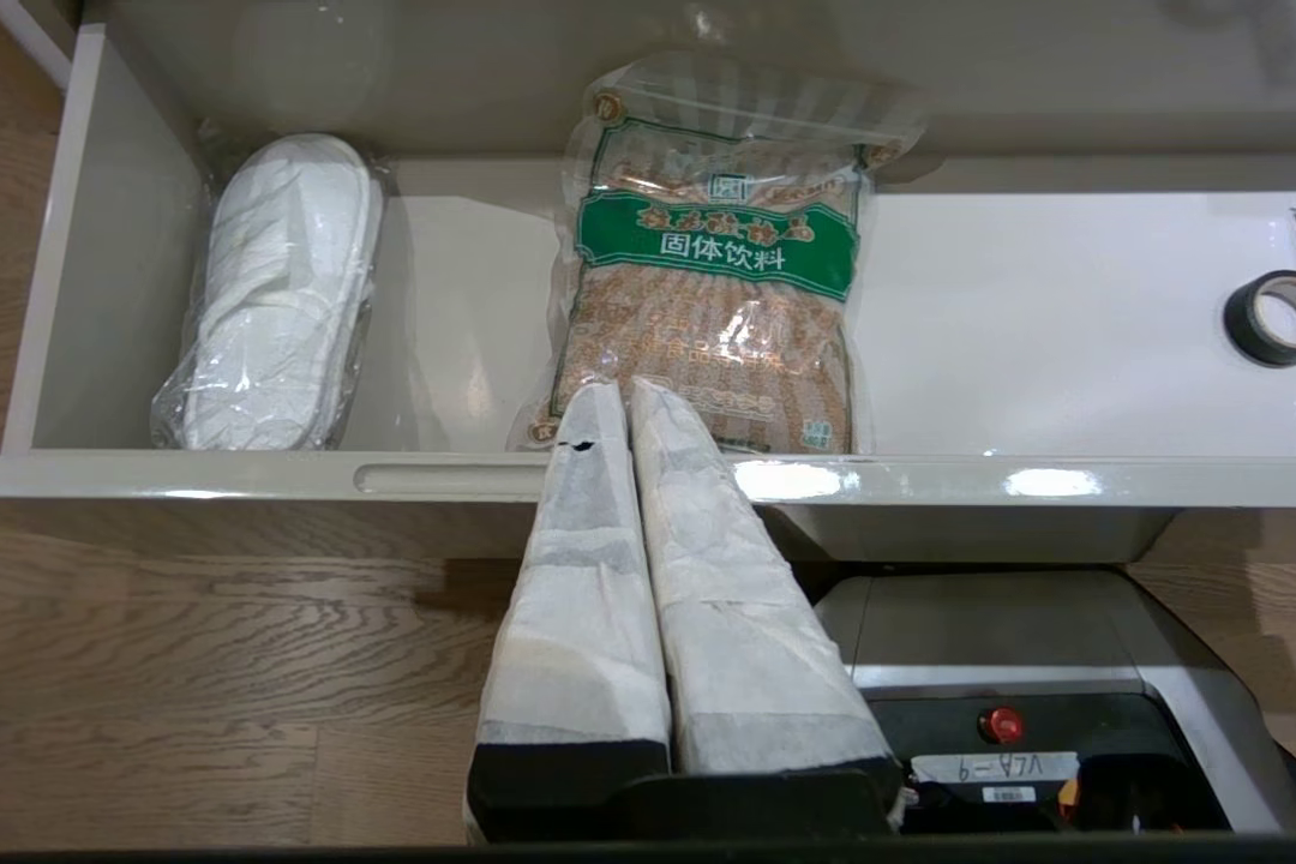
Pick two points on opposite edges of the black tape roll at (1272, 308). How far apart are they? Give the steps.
True size ≈ 6.9 cm
Opposite edges: (1272, 271), (1272, 365)
Apparent size = 365 − 271 = 94 px
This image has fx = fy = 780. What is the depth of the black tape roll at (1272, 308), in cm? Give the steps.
Depth = focal length × true size ÷ apparent size = 780 × 6.9 ÷ 94 = 57.3 cm
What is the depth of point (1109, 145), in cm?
57.1
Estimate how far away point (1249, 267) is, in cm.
56.9
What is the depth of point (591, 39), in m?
0.46
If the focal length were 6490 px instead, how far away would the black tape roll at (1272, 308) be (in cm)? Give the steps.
Depth = focal length × true size ÷ apparent size = 6490 × 6.9 ÷ 94 = 476.4 cm
